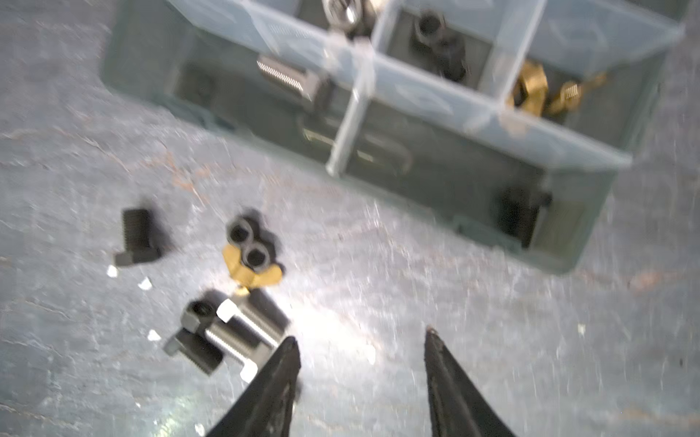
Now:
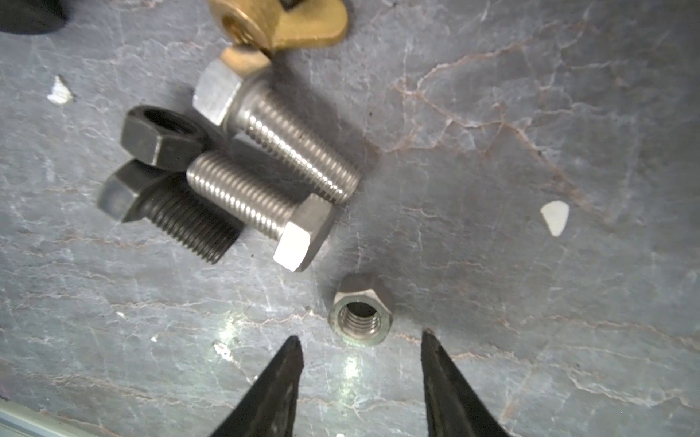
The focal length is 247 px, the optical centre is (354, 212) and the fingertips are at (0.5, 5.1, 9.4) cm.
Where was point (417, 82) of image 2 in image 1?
[309, 295]
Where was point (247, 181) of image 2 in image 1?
[233, 336]
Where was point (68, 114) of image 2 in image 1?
[147, 294]
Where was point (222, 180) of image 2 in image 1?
[221, 335]
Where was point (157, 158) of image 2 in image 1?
[195, 329]
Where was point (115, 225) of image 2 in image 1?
[154, 350]
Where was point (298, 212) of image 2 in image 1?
[254, 355]
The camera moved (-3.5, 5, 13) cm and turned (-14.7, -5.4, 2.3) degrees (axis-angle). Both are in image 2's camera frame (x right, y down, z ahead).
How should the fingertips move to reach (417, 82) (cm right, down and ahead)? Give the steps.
In image 1: (309, 295)
Lens distortion: small, but non-square pixels can throw off triangulation
Depth ≈ 8.0 cm
Right of the camera ≈ 2.1 cm
Down from the camera ≈ -3.9 cm
Offset = (right, down, depth) - fingertips = (2.1, -3.9, 8.0) - (0.5, 5.1, 9.4) = (1.6, -9.0, -1.4) cm
Between the fingers? no
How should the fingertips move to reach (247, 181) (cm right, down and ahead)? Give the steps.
In image 1: (233, 336)
Lens distortion: small, but non-square pixels can throw off triangulation
Depth ≈ 8.4 cm
Right of the camera = (x - centre x) × depth / focal length = (247 - 354) × 8.4 / 247 = -3.6 cm
Down from the camera = (y - centre y) × depth / focal length = (181 - 212) × 8.4 / 247 = -1.1 cm
Offset = (right, down, depth) - fingertips = (-3.6, -1.1, 8.4) - (0.5, 5.1, 9.4) = (-4.1, -6.2, -1.0) cm
Between the fingers? no
